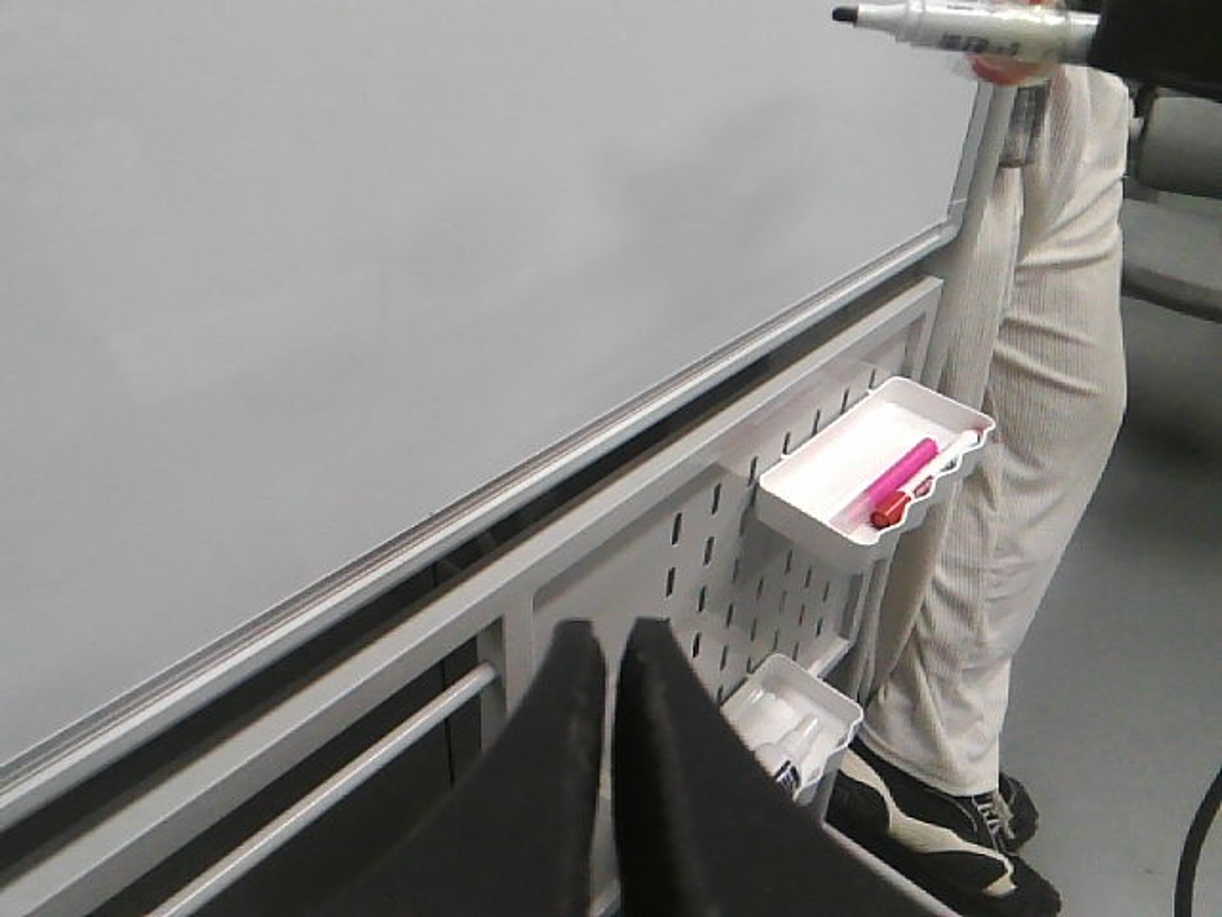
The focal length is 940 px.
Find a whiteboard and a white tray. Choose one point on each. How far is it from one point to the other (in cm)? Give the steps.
Whiteboard: at (337, 253), depth: about 28.3 cm
White tray: at (808, 501), depth: about 62.2 cm
Gap in the image plane: about 23.6 cm
Depth gap = 62.2 - 28.3 = 33.9 cm
Distance = sqrt(gap in the image plane^2 + depth gap^2) = sqrt(23.6^2 + 33.9^2) = 41.3 cm
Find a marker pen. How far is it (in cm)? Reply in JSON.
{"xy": [892, 505], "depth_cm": 62.4}
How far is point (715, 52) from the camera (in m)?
0.39
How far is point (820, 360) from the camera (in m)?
0.61
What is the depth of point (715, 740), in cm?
8.5
